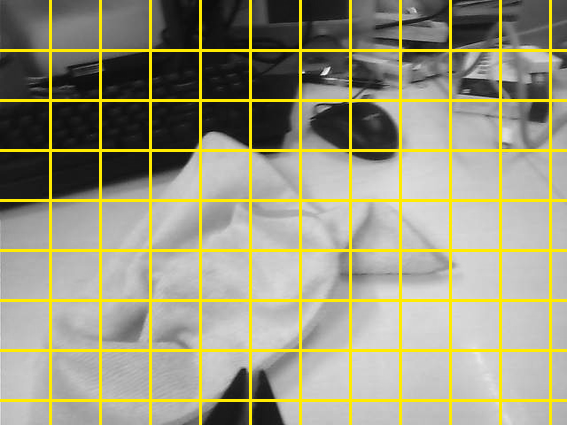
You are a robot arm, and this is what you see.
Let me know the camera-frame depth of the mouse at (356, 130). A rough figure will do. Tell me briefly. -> About 39 centimeters from the camera.
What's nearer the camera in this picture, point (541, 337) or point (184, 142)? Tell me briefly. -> Point (541, 337), it seems.
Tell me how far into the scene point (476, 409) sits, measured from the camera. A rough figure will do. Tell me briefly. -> Roughly 20 centimeters.
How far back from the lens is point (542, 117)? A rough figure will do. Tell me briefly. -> Approximately 43 centimeters.
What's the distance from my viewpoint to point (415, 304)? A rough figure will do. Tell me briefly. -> I'd estimate 26 centimeters.
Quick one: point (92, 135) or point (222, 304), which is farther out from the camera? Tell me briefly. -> The more distant is point (92, 135).
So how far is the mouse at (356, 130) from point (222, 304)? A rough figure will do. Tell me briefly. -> Straight line: 23 centimeters.
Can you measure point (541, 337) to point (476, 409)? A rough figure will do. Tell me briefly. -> I'd say 6 centimeters.
